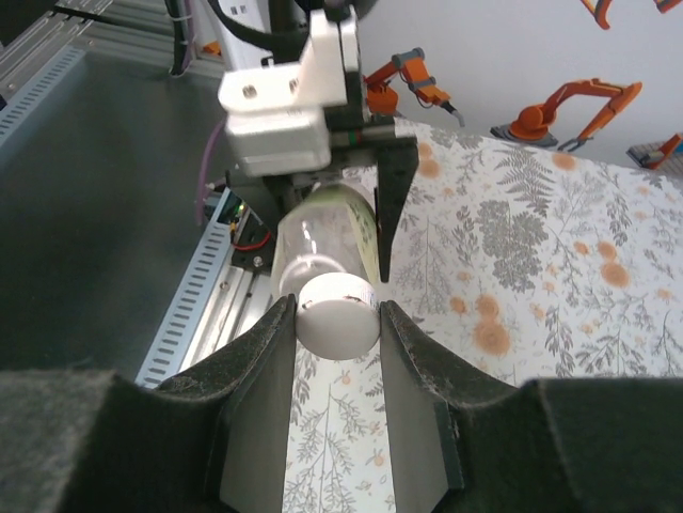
**Question:** Tell me if the point at column 397, row 212 is farther away than the white cap located at column 338, row 312.
**Answer:** yep

**Question:** I need to know which of the point at column 656, row 195 and the point at column 410, row 350 is farther from the camera. Reply in plain English.
**Answer:** Farther: the point at column 656, row 195

**Question:** In three-dimensional space, how far apart are the white cap located at column 338, row 312 and the point at column 570, row 160? Reply in plain English.
**Answer:** About 706 millimeters apart.

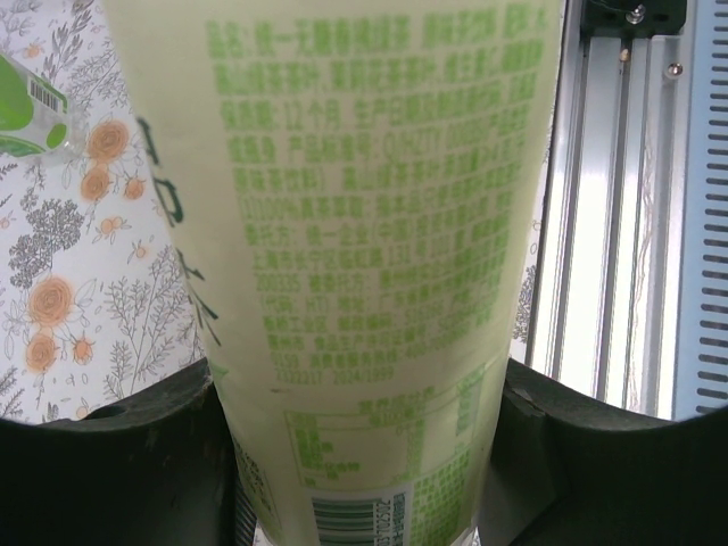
**Question:** Tell me if the green label located at column 29, row 114 is farther away than the point at column 274, row 345.
**Answer:** yep

**Question:** I need to know which of the point at column 118, row 414 and the point at column 559, row 355 is farther from the camera. Reply in plain English.
**Answer:** Farther: the point at column 559, row 355

**Question:** In three-dimensional space, how far apart are the point at column 601, row 390 and the green label located at column 29, row 114? Reply in plain English.
**Answer:** About 461 millimeters apart.

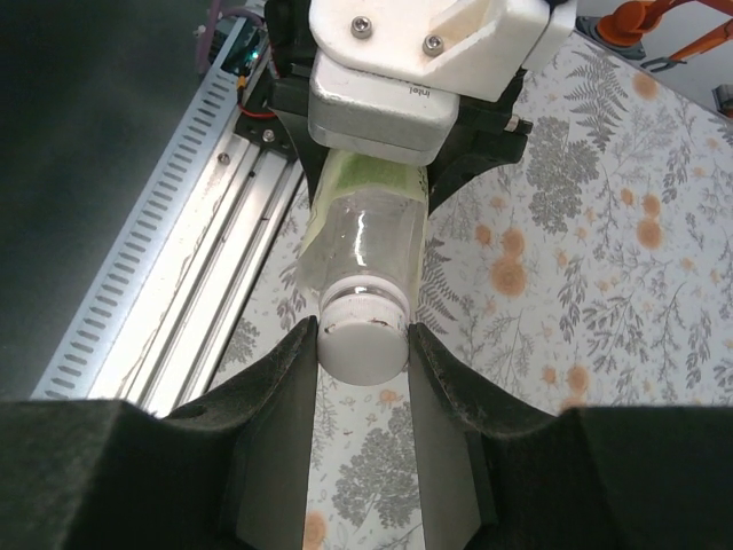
**Question:** Tell me if the white cap located at column 363, row 345 is farther away than the point at column 609, row 269.
**Answer:** nope

**Question:** I need to know which of the point at column 42, row 258 and the point at column 615, row 62 is farther from the camera. Reply in plain English.
**Answer:** Farther: the point at column 615, row 62

**Question:** In three-dimensional space, how far apart are the white cap located at column 363, row 345 and the point at column 339, row 386? Reply in plain English.
**Answer:** About 322 millimeters apart.

